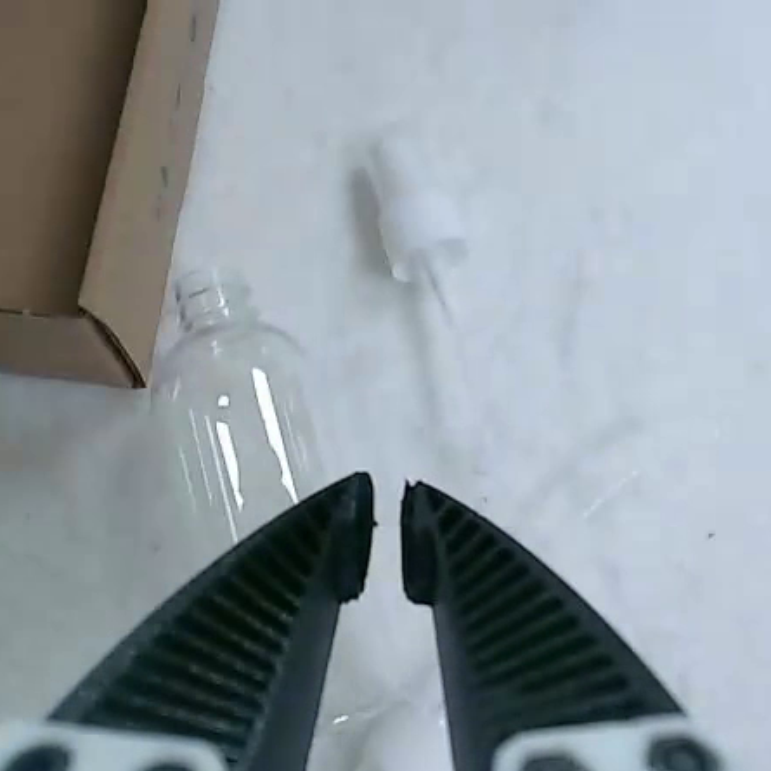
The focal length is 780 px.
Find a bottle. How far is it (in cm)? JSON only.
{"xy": [227, 388], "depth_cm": 21.8}
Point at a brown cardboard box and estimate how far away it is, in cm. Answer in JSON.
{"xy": [26, 125], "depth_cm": 23.7}
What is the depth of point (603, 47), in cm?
27.7
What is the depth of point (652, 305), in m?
0.245
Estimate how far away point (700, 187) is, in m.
0.262
